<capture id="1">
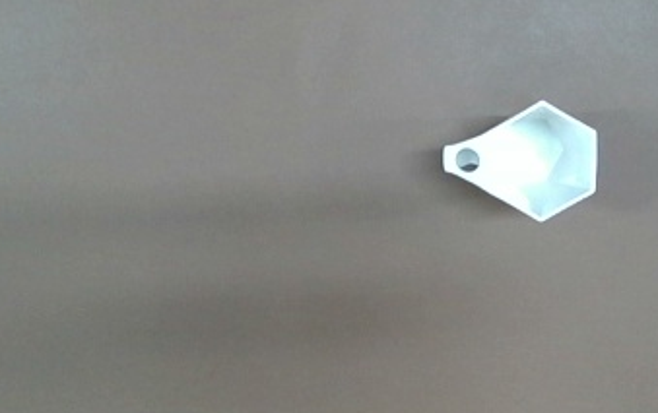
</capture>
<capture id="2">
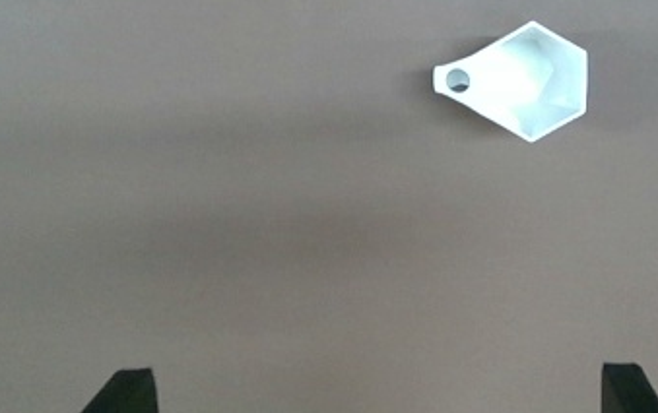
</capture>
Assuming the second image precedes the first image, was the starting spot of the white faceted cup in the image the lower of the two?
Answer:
no
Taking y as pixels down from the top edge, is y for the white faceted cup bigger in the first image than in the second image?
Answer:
yes
